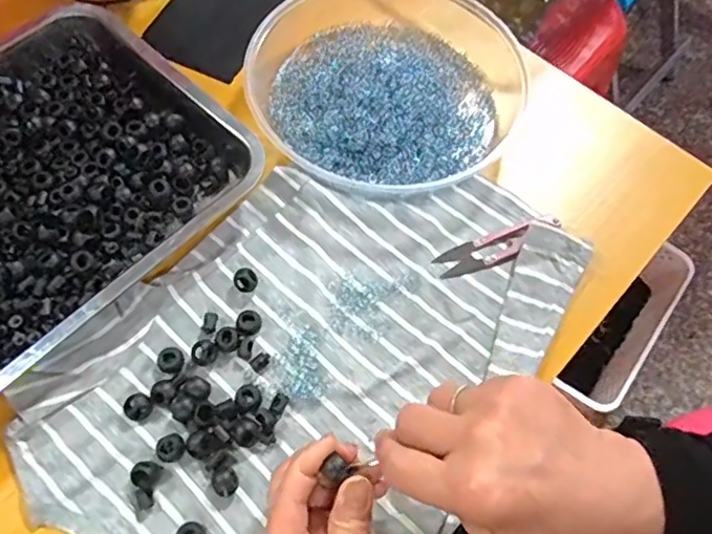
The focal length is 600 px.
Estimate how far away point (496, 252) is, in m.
0.448
